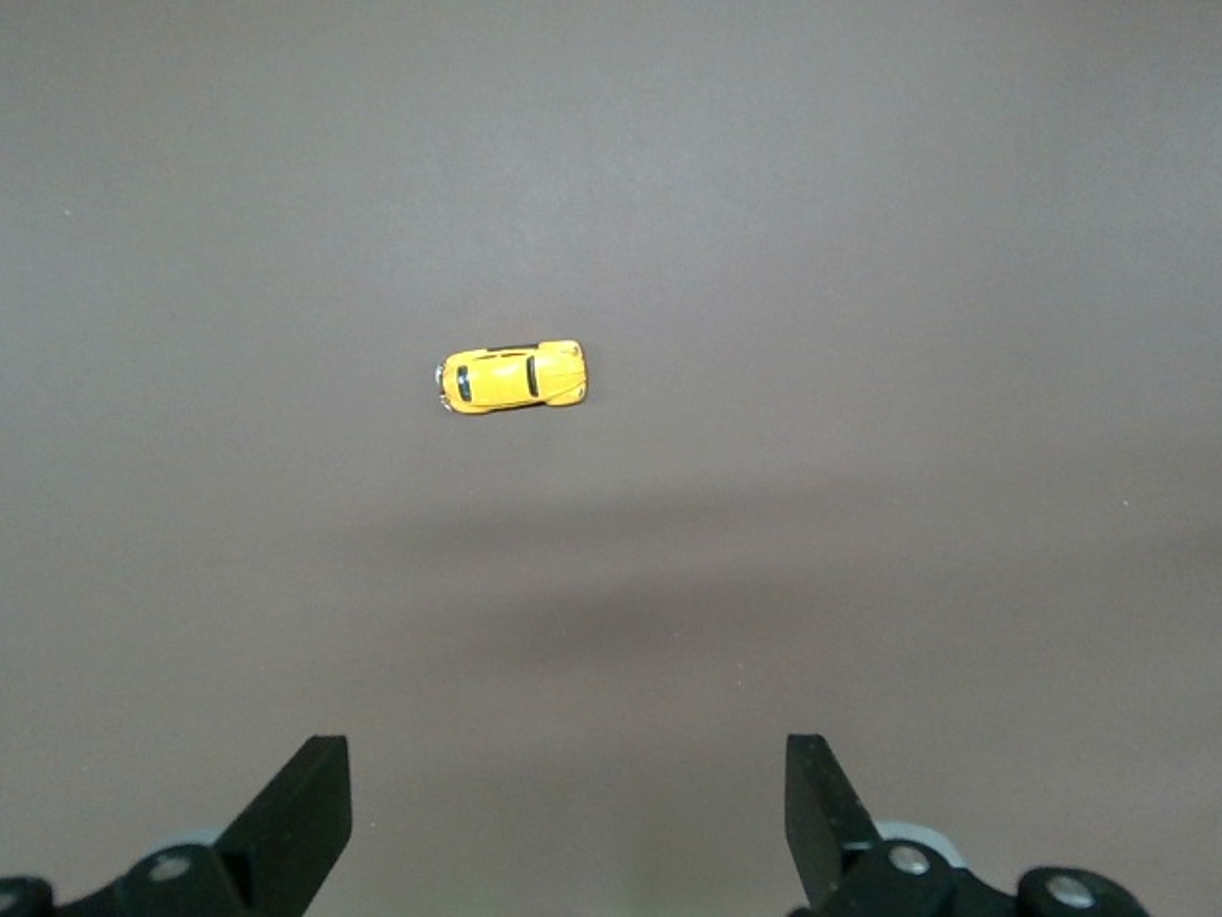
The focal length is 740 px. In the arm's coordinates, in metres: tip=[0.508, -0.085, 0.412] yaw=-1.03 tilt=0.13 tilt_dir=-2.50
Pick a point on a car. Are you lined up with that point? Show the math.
Car: pixel (482, 381)
Where the gripper would land: (596, 433)
Gap right in the picture ~ -0.081 m
Gap up in the picture ~ 0.044 m
Picture right, in the arm's axes = (cos(yaw), sin(yaw)) = (cos(-1.03), sin(-1.03)) = (0.515, -0.857)
Picture up, in the arm's axes = (-sin(yaw), cos(yaw)) = (0.857, 0.515)
Move = gap right * picture right + gap up * picture up = -0.081 * (0.515, -0.857) + 0.044 * (0.857, 0.515) = (-0.004, 0.092) m
Goal = tip + move = (0.508, -0.085) + (-0.004, 0.092) = (0.504, 0.007) m
Length of the move = sqrt((-0.004)**2 + 0.092**2) = 0.092 m
Lined up (within 0.02 m)? 0.092 >= 0.02, so no
